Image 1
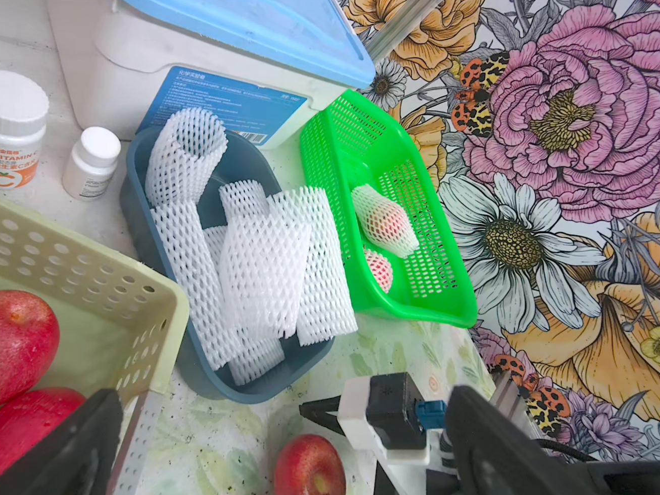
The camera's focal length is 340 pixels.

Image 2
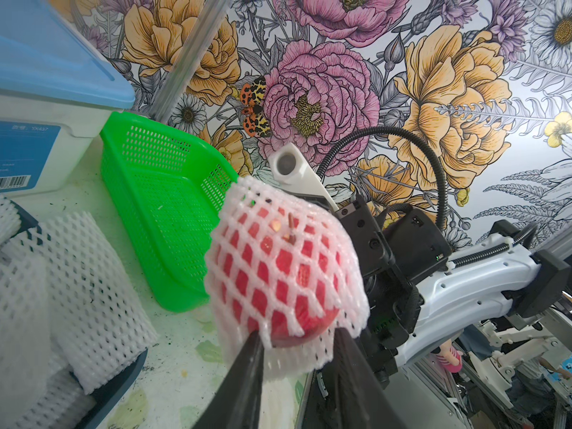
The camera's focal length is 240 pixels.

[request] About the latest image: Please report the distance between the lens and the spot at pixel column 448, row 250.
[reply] 9.4 inches
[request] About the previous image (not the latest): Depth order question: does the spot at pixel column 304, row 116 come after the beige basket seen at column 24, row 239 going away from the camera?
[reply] yes
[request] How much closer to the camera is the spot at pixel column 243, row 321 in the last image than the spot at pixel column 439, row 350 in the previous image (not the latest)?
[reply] 20.4 inches
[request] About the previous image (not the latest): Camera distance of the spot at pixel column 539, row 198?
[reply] 27.3 inches
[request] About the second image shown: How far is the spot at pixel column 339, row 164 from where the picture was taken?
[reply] 26.0 inches
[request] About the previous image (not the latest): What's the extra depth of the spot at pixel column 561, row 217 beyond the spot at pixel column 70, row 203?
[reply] 16.0 inches
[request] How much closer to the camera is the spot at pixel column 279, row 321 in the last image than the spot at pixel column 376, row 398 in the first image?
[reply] 5.7 inches
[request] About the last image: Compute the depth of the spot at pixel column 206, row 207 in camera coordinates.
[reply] 22.7 inches
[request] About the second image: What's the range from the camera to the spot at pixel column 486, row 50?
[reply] 20.1 inches
